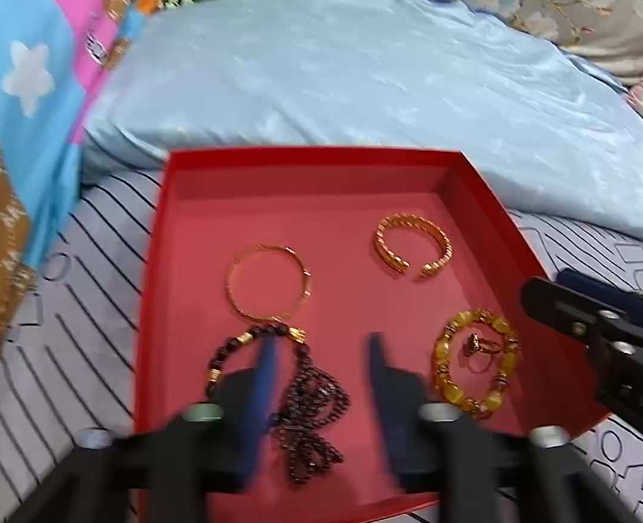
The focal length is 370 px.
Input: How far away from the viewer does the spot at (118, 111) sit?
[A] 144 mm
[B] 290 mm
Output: B
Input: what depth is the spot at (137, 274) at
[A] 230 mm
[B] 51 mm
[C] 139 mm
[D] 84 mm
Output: A
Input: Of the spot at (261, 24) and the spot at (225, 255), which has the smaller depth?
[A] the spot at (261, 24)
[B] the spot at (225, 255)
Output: B
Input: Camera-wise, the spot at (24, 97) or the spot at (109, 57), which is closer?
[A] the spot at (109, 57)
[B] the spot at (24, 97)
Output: B
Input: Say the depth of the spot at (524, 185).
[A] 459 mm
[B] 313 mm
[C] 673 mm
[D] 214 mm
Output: B
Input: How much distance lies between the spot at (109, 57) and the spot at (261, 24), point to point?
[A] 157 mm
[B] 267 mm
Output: B
